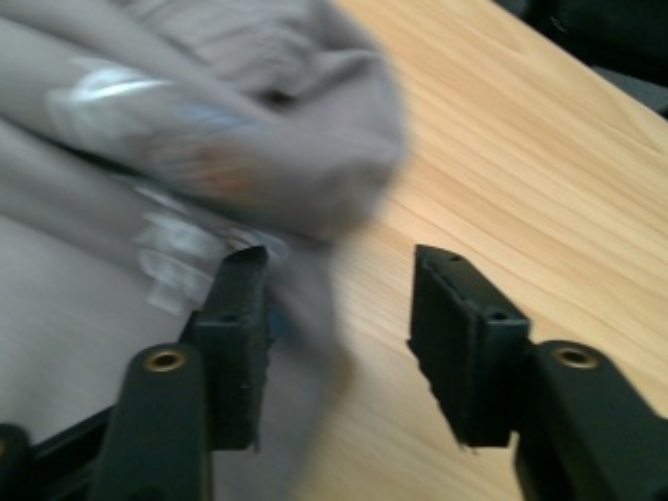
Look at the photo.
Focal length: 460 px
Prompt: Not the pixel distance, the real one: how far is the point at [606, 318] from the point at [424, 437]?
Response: 0.091 metres

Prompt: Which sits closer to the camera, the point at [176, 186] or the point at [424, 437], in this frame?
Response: The point at [176, 186]

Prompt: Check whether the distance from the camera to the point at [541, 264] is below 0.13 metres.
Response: No

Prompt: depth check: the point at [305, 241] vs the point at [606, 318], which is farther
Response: The point at [606, 318]

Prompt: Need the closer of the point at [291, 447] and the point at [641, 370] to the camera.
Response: The point at [291, 447]

